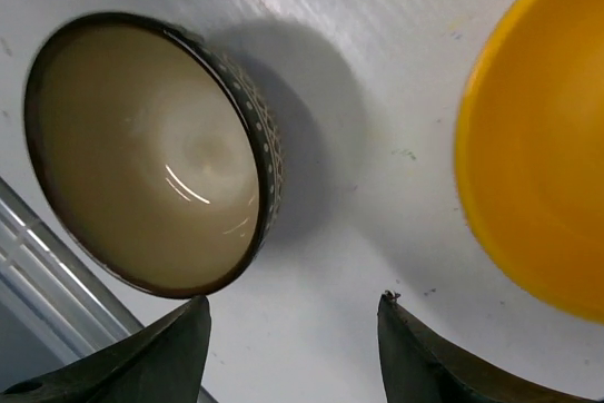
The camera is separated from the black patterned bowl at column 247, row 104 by 5.7 inches.
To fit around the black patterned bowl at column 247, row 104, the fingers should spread 4.4 inches.
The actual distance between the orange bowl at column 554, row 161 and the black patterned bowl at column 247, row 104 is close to 4.2 inches.
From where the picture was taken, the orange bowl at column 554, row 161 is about 5.8 inches away.
